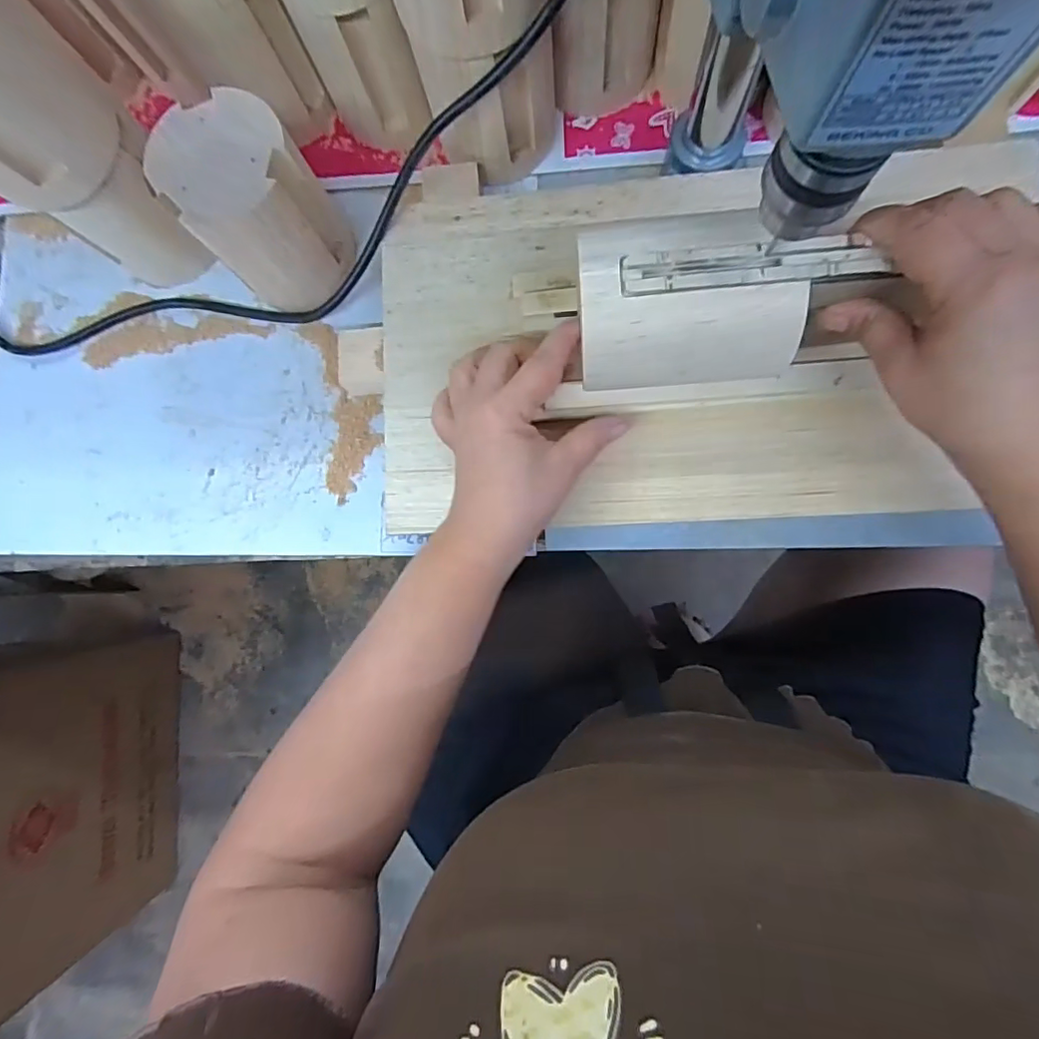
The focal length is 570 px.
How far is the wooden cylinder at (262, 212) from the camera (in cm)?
34.7
